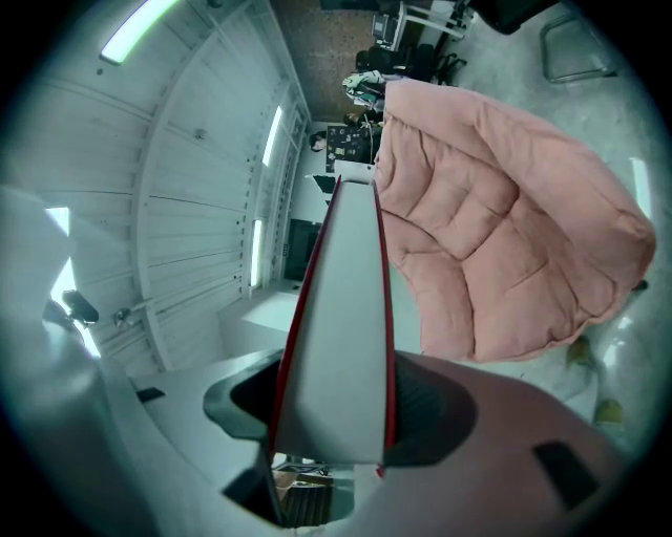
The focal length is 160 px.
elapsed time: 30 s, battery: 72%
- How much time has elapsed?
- 30 s
- Which lies at the greater depth: pixel column 271, row 168 or the spot at pixel column 339, row 345?
- Comparing the spot at pixel column 339, row 345 and pixel column 271, row 168, the more distant object is pixel column 271, row 168.
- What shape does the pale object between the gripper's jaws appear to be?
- It looks like a long, flat rectangular slab with red edges.
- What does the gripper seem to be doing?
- Holding a white object with red edges.
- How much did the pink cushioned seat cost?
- Can't tell from the photo.
- From the camera, how far is pixel column 418, row 187? No need to be exact.
- The distance between the camera and pixel column 418, row 187 comes out to 0.5 meters.
